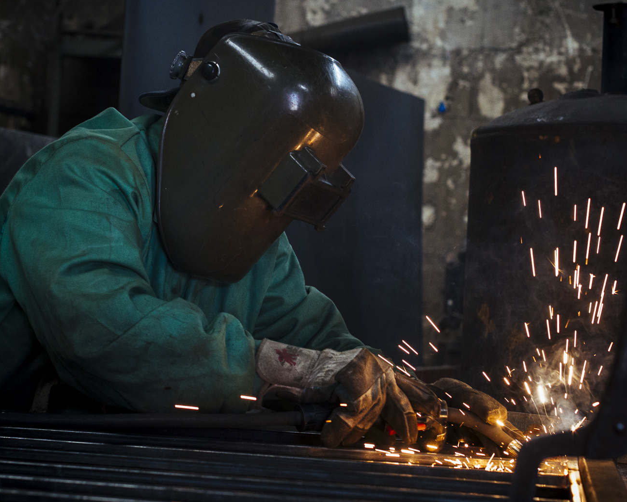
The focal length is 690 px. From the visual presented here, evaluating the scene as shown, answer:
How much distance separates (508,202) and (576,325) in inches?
20.4

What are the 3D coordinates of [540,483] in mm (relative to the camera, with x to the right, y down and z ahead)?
(373, 382, 1130)

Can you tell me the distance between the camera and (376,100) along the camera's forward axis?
3920 mm

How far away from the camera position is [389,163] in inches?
161

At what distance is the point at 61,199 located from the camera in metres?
1.53

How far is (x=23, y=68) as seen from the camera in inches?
231

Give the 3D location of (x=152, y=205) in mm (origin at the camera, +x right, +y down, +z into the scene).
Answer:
(-391, -110, 1682)

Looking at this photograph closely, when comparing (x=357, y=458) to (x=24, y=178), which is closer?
(x=357, y=458)

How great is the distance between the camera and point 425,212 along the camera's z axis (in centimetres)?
501

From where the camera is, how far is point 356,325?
150 inches

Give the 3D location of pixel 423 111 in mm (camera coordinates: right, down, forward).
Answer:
(691, -875, 4366)

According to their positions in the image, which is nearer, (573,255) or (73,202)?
(73,202)

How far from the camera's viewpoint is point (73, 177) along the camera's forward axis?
1.55 meters

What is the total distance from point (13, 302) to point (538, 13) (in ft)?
14.1

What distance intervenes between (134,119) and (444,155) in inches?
134

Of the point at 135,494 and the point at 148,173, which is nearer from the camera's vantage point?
the point at 135,494

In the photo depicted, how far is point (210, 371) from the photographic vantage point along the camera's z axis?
149 centimetres

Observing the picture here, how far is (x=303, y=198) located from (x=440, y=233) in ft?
11.4

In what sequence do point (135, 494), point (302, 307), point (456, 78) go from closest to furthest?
point (135, 494), point (302, 307), point (456, 78)

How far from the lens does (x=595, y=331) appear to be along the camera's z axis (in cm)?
240

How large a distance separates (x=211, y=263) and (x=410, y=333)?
2561 millimetres

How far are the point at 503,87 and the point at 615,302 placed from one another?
2826 mm

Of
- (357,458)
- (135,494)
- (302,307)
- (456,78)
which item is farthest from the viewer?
(456,78)
